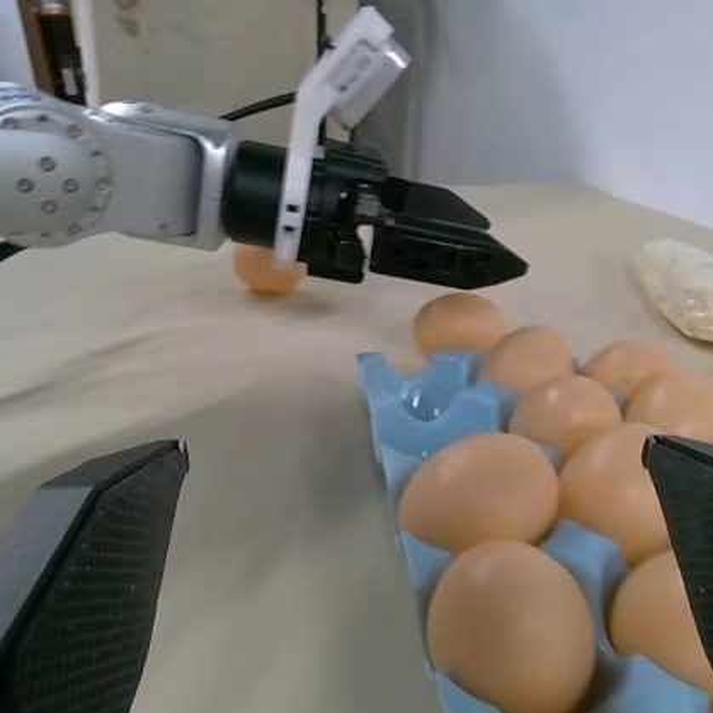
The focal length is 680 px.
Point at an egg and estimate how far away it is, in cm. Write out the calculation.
Location: (509, 630)
Opposite edges: (441, 578), (590, 681)
Apparent size = sqrt((590 - 441)**2 + (681 - 578)**2) = 181 px
True size ~ 4.3 cm
Distance from the camera = focal length * true size / apparent size = 680 * 4.3 / 181 = 16.2 cm
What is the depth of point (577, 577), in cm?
18.8
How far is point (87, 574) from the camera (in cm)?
6.9
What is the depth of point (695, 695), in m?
0.158
